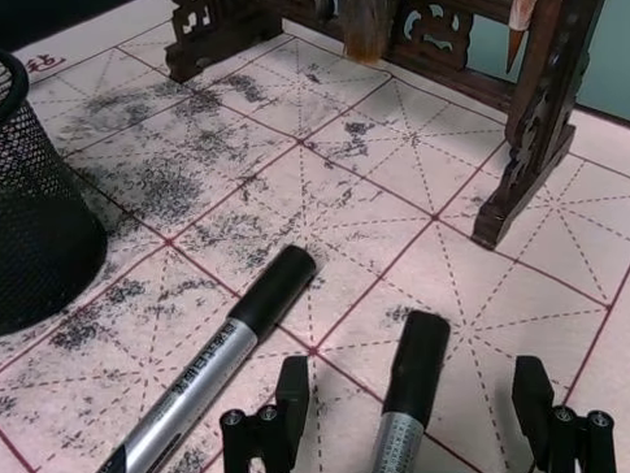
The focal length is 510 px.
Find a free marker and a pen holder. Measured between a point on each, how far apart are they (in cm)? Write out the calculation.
Free marker: at (214, 369), depth ≈ 20.3 cm
Pen holder: at (22, 225), depth ≈ 20.6 cm
Difference across the image ≈ 9.8 cm
Depth difference = 20.6 − 20.3 = 0.3 cm
Total distance = √(difference across the image² + depth difference²) = √(9.8² + 0.3²) = 9.8 cm
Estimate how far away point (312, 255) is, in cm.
26.0
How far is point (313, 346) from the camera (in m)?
0.23
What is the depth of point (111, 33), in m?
0.41
